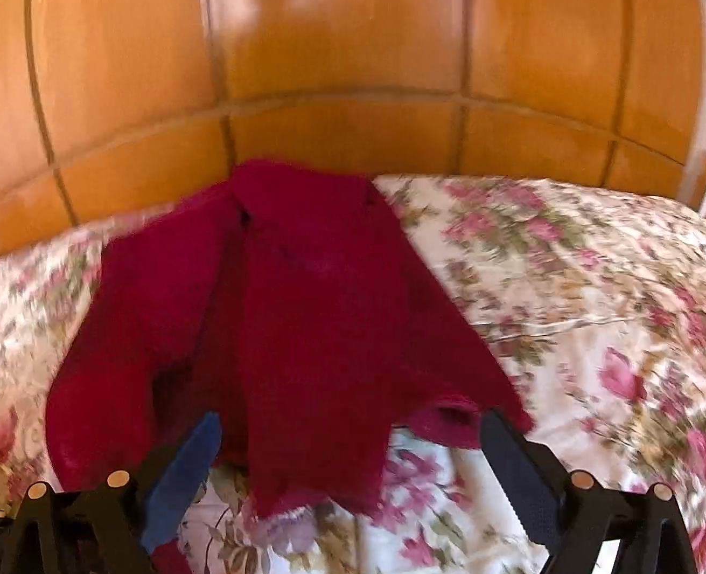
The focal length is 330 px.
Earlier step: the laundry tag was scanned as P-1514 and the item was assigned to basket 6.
Input: Is the spot at (x=504, y=441) nearer the camera than the spot at (x=320, y=382), or is it the reverse? Answer in a sentence.
Output: The spot at (x=504, y=441) is the nearer one.
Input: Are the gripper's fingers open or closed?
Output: The gripper's fingers are open, with a wide gap between them.
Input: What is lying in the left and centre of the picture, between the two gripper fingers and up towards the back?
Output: A dark red cloth
Input: What's the camera depth reading for the spot at (x=134, y=499)? Tell me briefly.
Output: Estimated at 5.5 centimetres.
Input: What's the depth of the glossy wooden panelled headboard at (x=348, y=68) in this frame? Tell me briefly.
Output: Close to 43.4 centimetres.
Input: What's the depth of the bedspread at (x=590, y=310) in this frame? Answer in a sentence.
Output: I'd say 27.3 centimetres.
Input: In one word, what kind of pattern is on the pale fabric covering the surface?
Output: Floral
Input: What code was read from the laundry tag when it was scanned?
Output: P-1514
